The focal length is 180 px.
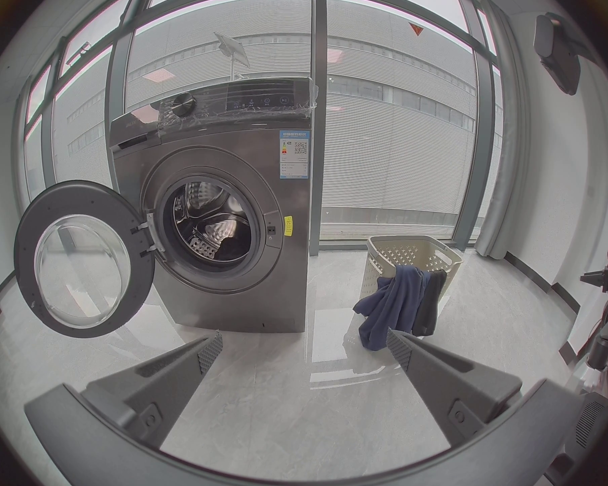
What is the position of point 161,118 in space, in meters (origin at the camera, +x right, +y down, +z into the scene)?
(-0.349, -0.309, 0.293)

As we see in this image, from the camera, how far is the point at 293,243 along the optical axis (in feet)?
1.554

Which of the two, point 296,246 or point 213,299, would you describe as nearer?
point 296,246

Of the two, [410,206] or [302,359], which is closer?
[302,359]

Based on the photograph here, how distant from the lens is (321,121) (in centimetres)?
86.7

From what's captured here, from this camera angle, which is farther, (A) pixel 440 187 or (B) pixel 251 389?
(A) pixel 440 187

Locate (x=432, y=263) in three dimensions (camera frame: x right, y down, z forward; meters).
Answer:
(0.625, 0.096, 0.732)

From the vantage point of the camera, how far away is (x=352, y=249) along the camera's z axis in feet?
4.389

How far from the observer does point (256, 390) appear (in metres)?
0.459

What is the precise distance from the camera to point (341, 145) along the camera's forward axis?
107.3 cm

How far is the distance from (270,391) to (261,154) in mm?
702

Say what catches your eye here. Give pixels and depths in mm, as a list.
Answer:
- grey washing machine [234, 191]: 404 mm
- black garment [431, 301]: 531 mm
- drum [214, 221]: 718 mm
- blue garment [392, 308]: 524 mm
- beige laundry basket [389, 247]: 758 mm

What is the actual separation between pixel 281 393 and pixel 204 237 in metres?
0.703

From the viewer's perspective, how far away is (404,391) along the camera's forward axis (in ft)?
1.417

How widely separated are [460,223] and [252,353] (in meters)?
2.000

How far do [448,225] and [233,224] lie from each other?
1870mm

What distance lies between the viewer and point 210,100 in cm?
29.5

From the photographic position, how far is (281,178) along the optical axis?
39.5 centimetres
